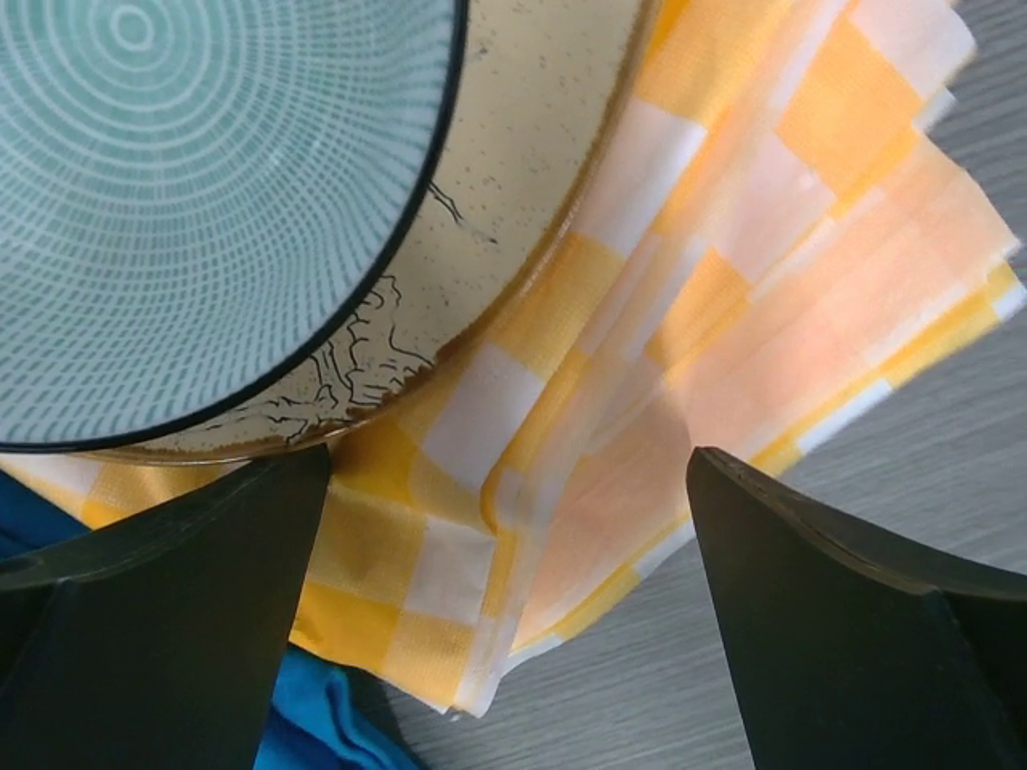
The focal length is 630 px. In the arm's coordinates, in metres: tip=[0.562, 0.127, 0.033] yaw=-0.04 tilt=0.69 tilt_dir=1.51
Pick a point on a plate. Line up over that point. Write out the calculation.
Plate: pixel (543, 95)
Spot straight below the gripper: (504, 459)
Offset right in the picture ≈ 0.006 m
Offset up in the picture ≈ 0.074 m
Picture right, in the arm's axes = (cos(yaw), sin(yaw)) = (cos(-0.04), sin(-0.04)) = (0.999, -0.040)
Picture up, in the arm's axes = (-sin(yaw), cos(yaw)) = (0.040, 0.999)
Move = offset right × picture right + offset up × picture up = 0.006 × (0.999, -0.040) + 0.074 × (0.040, 0.999) = (0.009, 0.074) m
Goal = tip + move = (0.562, 0.127) + (0.009, 0.074) = (0.571, 0.201) m
Length of the move = √(0.009² + 0.074²) = 0.075 m
Lined up to begin with (within 0.02 m)? 0.075 ≥ 0.02, so no
